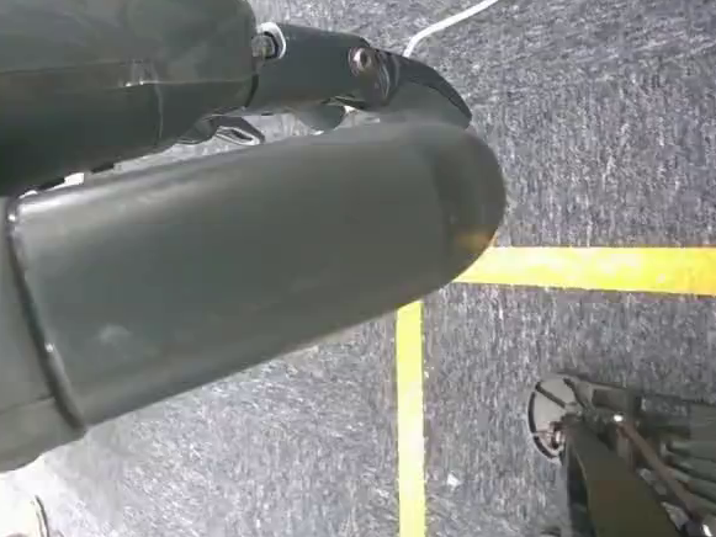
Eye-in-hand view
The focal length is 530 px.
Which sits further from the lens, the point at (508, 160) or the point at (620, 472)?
The point at (508, 160).
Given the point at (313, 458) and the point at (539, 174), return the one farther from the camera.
The point at (313, 458).
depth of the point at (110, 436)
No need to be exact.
1666 mm.
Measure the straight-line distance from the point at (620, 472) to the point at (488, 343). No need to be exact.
298 mm.
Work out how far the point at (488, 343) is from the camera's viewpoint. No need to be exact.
702 mm.
